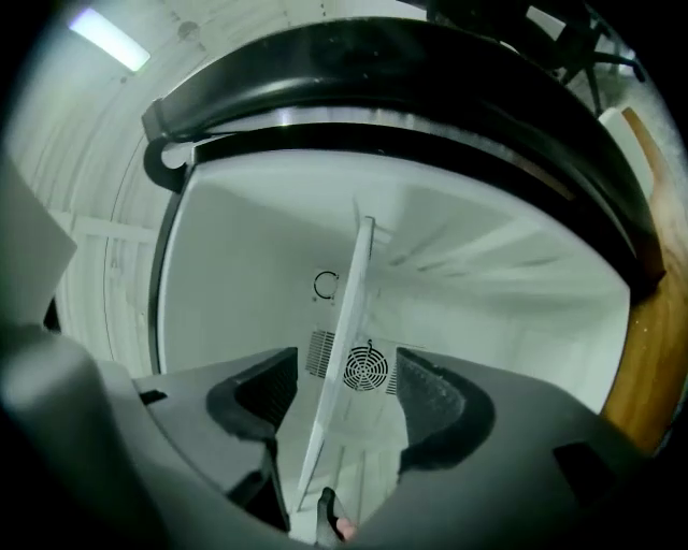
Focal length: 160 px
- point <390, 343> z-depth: 25.9 cm
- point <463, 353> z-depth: 24.7 cm
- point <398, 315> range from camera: 26.3 cm
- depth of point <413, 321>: 26.0 cm
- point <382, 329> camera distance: 26.2 cm
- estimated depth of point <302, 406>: 26.1 cm
